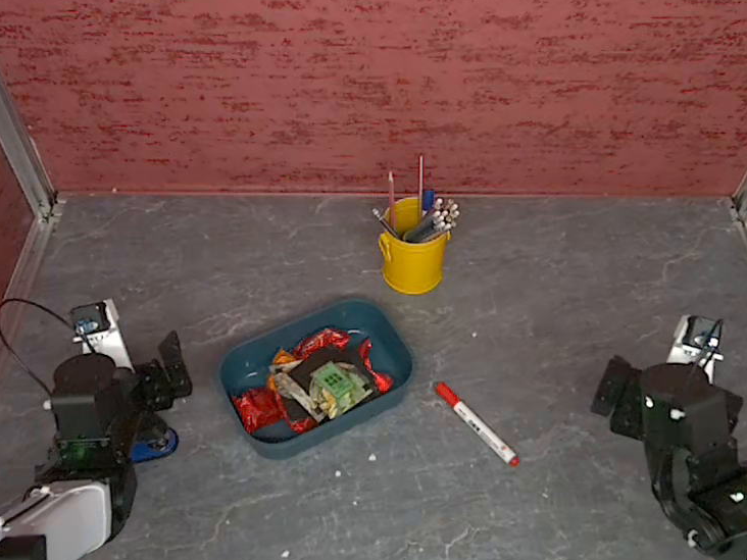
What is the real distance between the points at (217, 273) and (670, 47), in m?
0.742
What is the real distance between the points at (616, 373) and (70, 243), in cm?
84.8
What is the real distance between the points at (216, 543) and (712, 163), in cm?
96.7
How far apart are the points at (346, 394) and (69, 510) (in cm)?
41.1
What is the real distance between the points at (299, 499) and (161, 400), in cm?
21.6
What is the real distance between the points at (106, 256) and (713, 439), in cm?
89.6
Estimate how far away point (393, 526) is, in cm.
88.7
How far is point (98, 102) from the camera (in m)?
1.126
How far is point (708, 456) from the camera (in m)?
0.626
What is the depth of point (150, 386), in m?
0.826
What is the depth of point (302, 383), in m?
0.940
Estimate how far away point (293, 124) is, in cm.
116.2
